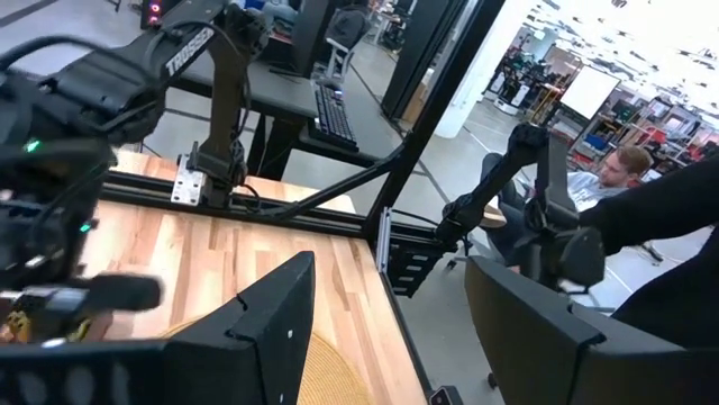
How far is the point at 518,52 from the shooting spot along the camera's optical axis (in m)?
5.153

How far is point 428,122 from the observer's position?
733 mm

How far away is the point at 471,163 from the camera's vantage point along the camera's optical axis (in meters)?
4.200

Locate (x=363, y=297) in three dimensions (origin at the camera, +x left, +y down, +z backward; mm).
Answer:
(-1, 186, -742)

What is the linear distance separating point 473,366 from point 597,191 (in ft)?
4.384

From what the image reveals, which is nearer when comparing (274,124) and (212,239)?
(212,239)

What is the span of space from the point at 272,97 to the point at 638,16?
5189 mm

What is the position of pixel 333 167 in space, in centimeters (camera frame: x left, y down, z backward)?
(21.2, -27.9, -261.2)

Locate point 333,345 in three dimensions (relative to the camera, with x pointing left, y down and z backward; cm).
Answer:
(5.0, 23.7, -61.7)

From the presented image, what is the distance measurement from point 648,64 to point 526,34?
4.994 ft

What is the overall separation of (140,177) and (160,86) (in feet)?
1.513

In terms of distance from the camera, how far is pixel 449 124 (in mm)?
4391

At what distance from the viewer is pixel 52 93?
280 millimetres

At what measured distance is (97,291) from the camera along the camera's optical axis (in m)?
0.280

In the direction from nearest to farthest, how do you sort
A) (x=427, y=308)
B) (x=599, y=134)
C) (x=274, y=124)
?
1. (x=274, y=124)
2. (x=427, y=308)
3. (x=599, y=134)

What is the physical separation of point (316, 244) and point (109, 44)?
335.2 centimetres

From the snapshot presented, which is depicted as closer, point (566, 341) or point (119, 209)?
point (566, 341)

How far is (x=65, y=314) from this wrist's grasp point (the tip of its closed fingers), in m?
0.294

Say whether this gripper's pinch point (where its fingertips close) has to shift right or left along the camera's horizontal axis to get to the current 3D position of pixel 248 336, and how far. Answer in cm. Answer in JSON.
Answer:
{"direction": "left", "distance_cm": 2.9}

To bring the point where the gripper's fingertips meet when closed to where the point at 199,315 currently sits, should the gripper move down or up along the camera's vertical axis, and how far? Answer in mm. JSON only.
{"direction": "down", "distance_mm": 151}

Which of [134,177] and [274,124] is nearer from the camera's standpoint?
[134,177]

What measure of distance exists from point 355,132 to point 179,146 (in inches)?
62.17

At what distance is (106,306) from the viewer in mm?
276

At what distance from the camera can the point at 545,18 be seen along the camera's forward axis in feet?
15.786

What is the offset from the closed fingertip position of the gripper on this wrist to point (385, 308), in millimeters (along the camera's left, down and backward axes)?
(-37, 190, -632)

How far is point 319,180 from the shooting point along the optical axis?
240.3 cm

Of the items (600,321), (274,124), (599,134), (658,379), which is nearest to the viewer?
(658,379)
